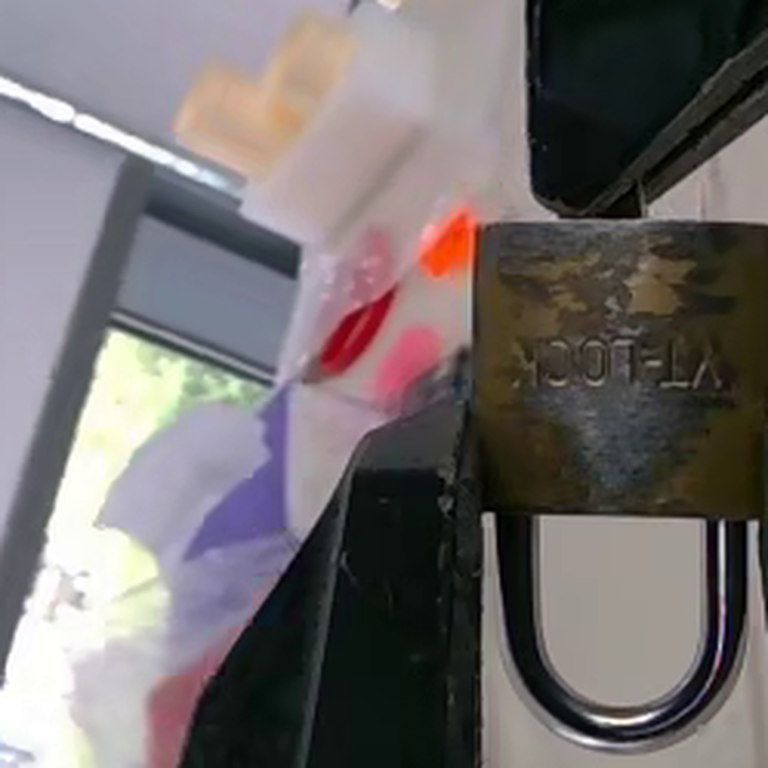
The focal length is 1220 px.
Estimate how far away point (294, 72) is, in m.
0.637
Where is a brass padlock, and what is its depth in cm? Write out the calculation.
Position in the image: (618, 331)
Edges: (621, 223), (621, 747)
Size in pixels = 747 - 223 = 524 px
Actual size ≈ 4.6 cm
Depth = focal length · actual size / size in pixels = 1220 · 4.6 / 524 = 10.7 cm
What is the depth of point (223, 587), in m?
0.402
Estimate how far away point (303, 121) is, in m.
0.646
